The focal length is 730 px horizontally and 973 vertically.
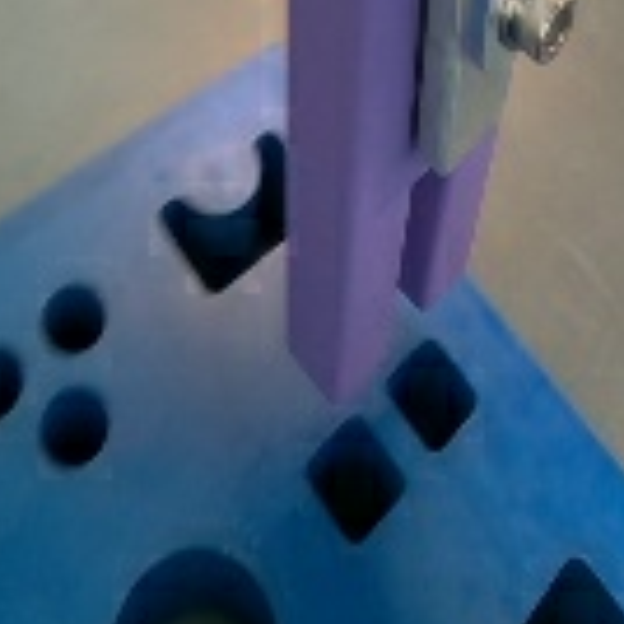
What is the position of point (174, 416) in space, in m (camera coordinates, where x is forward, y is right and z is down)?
(0.215, -0.039, 0.022)

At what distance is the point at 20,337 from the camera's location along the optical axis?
0.718ft

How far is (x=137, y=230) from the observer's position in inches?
9.37

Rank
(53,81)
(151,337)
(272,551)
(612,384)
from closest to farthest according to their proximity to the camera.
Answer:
1. (272,551)
2. (151,337)
3. (612,384)
4. (53,81)

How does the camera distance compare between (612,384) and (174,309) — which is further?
(612,384)

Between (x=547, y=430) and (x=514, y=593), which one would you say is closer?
(x=514, y=593)

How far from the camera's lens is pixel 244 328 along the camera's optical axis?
228 mm

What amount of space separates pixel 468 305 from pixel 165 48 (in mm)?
180

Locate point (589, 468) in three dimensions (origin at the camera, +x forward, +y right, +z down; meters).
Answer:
(0.222, 0.085, 0.036)

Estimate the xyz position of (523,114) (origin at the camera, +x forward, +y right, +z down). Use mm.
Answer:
(349, 104, -73)

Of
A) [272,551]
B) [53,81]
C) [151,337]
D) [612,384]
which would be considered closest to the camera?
[272,551]

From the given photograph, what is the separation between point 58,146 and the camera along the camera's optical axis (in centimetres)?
31.0

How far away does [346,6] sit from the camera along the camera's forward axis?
0.360 feet

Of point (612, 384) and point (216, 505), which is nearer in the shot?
point (216, 505)

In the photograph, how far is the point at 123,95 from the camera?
1.067 ft

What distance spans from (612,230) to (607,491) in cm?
13.5

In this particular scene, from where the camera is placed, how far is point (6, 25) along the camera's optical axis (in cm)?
33.4

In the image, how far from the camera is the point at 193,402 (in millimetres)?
217

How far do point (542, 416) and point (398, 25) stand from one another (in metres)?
0.14

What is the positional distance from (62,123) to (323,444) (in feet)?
0.56

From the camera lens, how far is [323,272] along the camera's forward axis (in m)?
0.15

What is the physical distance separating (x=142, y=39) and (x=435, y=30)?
9.99 inches

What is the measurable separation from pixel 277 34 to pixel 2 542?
0.22 metres
